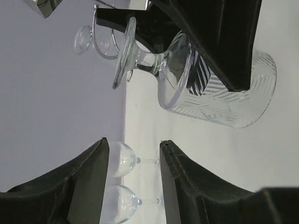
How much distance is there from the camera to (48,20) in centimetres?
67.4

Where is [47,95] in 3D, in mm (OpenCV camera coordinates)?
(-272, -45, 638)

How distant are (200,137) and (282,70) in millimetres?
202

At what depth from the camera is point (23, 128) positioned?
0.585 m

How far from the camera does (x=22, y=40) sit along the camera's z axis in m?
0.618

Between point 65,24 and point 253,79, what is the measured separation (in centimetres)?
65.8

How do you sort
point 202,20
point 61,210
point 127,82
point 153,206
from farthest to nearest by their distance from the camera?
1. point 127,82
2. point 153,206
3. point 202,20
4. point 61,210

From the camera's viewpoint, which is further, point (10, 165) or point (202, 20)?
point (10, 165)

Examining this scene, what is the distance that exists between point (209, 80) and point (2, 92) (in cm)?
55.3

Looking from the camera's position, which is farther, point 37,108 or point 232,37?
point 37,108

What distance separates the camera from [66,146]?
64.9 cm

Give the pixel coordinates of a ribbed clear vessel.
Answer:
(233,97)

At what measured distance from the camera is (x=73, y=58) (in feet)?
2.323

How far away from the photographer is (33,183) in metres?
0.079

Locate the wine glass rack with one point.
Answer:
(94,25)

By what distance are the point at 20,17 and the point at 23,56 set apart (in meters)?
0.106

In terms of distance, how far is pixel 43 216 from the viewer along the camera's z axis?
0.067 metres

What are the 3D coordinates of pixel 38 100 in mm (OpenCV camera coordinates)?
(-287, -31, 621)

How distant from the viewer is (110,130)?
2.464ft
